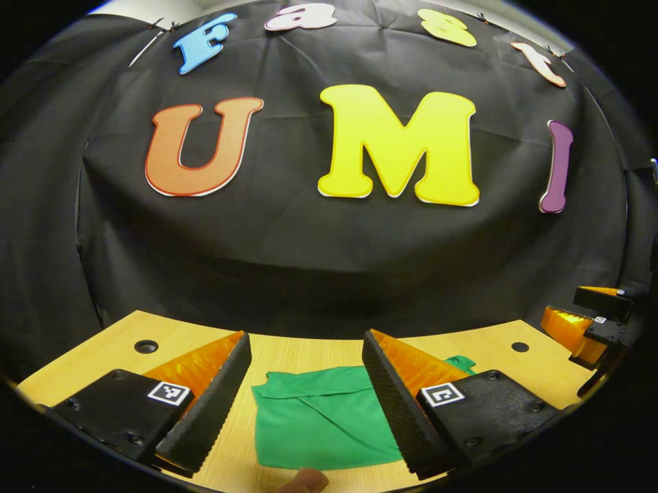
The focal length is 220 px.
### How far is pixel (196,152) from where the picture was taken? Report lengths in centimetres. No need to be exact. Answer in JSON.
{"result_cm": 37}

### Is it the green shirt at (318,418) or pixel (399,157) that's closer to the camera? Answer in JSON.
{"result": "green shirt at (318,418)"}

